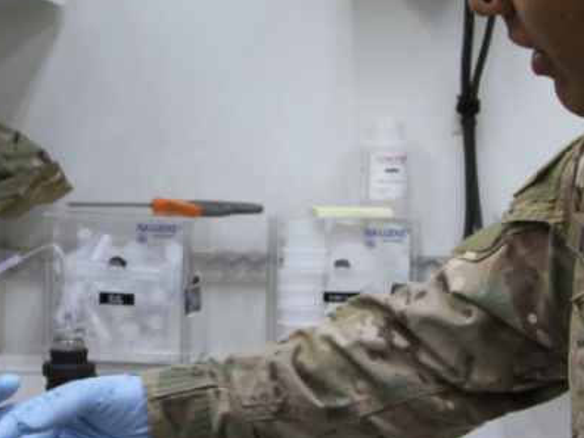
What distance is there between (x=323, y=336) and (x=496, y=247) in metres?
0.24

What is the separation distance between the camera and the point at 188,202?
6.17 ft

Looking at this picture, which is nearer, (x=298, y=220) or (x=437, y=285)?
(x=437, y=285)

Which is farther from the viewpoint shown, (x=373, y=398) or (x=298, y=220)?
(x=298, y=220)

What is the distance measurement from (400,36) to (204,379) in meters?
0.86

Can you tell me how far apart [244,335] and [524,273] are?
812 millimetres

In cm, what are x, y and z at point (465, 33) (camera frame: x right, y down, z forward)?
(30, -33, 194)

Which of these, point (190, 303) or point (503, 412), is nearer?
point (503, 412)

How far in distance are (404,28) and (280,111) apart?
27 centimetres

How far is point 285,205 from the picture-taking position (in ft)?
6.55

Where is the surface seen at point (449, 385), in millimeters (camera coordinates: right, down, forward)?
(191, 205, 1340)

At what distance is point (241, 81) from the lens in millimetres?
1983

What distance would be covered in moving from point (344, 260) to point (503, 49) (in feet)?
1.60

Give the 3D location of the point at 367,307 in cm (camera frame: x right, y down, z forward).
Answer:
(10, 11, 140)

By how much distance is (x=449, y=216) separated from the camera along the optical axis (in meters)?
2.00

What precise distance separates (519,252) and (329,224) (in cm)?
62

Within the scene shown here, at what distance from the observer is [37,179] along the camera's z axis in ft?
6.05

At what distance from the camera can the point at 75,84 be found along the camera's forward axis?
1.98 m

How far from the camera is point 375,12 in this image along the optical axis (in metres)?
1.97

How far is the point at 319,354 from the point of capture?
1.37 m

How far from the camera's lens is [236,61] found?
1.98 metres
